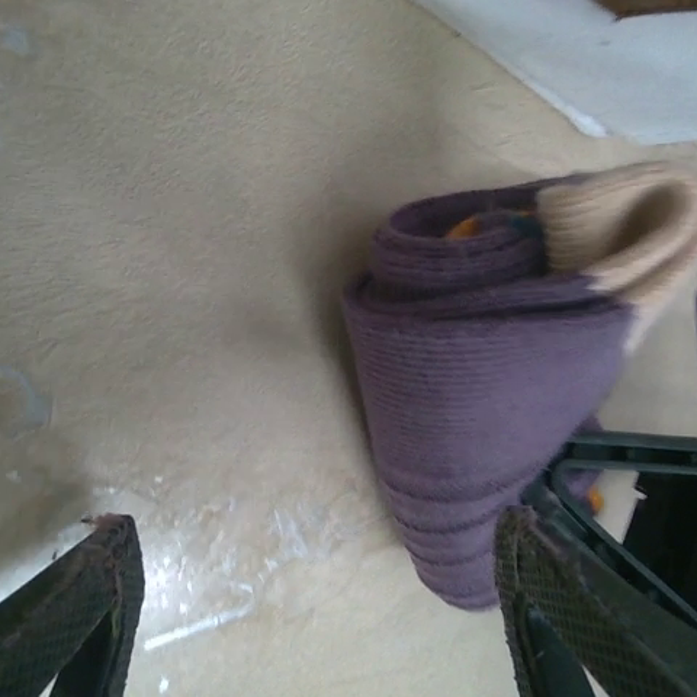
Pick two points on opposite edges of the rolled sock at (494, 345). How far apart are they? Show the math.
Actual span ~ 5.7 cm
Edge pixels: (365, 270), (599, 406)
Apparent span = sqrt((599 - 365)**2 + (406 - 270)**2) = 271 px
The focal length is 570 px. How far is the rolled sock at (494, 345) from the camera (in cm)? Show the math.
Depth = focal length * actual span / apparent span = 570 * 5.7 / 271 = 12.0 cm
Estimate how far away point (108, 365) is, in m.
0.10
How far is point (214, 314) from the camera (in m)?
0.12
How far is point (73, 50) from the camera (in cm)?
9.3
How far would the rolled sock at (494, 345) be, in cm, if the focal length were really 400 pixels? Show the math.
Depth = focal length * actual span / apparent span = 400 * 5.7 / 271 = 8.4 cm
